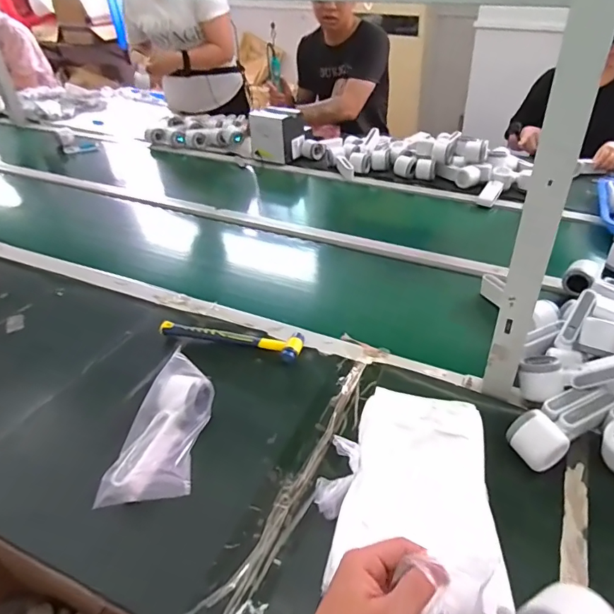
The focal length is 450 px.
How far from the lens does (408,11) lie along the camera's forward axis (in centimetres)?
228.0

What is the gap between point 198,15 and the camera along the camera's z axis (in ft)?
5.50

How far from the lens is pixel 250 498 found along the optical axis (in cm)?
55.6

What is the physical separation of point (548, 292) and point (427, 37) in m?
2.14

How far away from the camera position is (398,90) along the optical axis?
2603 millimetres

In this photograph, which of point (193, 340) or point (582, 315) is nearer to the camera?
point (582, 315)

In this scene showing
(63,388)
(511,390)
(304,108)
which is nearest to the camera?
(511,390)

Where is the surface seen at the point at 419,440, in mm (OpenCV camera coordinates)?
(136, 159, 528)

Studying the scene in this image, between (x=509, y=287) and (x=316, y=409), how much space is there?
318 millimetres

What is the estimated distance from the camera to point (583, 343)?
62.6 cm

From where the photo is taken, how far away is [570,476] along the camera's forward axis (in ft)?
1.73

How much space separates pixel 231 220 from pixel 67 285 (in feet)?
1.33

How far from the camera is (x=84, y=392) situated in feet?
2.44

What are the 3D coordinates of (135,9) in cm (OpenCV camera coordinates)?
(-62.1, -109.5, 169.1)

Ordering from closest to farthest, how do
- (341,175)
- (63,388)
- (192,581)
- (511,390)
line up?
1. (192,581)
2. (511,390)
3. (63,388)
4. (341,175)

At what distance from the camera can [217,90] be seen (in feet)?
6.20

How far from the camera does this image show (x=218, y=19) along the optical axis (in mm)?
1711

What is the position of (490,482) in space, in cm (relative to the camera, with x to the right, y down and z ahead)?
(21.2, 20.2, 50.0)

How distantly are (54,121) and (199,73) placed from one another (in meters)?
0.61

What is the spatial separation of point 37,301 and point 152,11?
1.30 m

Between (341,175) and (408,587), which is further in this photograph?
(341,175)

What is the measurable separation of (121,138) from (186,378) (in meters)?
1.71

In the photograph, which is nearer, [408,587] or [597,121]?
[408,587]
